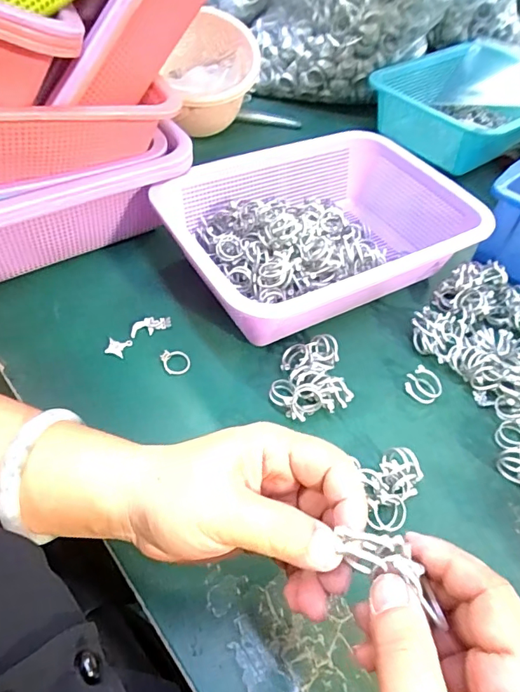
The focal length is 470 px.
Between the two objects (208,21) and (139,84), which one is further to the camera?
(208,21)

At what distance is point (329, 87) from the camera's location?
66.4 cm

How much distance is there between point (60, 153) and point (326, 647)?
1.294 ft

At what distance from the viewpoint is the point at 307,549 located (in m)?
0.196

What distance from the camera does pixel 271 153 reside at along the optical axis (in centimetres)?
46.9

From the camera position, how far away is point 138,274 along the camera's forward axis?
0.449m

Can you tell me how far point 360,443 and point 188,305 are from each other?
191mm

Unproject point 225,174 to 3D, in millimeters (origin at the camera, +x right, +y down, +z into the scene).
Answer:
(-32, -164, 453)

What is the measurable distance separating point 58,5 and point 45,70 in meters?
0.057

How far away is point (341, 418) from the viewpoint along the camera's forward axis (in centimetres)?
35.8

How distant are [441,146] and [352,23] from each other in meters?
0.205

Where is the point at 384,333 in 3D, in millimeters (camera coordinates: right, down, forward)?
(111, -11, 422)

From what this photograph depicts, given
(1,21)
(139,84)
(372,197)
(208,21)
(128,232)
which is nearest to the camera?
(1,21)

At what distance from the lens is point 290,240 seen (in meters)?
0.390

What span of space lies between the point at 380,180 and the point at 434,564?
414 mm

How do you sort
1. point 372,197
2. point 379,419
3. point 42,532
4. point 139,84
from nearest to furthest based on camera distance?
point 42,532 < point 379,419 < point 139,84 < point 372,197

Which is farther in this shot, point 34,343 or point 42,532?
point 34,343

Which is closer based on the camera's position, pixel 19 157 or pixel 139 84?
pixel 19 157

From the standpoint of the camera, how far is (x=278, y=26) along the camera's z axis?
67.4cm

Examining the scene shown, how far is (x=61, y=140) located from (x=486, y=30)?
68.2 centimetres

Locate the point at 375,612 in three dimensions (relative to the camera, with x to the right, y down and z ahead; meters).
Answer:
(0.045, 0.104, 0.184)

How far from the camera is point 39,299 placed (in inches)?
16.38

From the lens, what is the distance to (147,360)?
38.3 centimetres
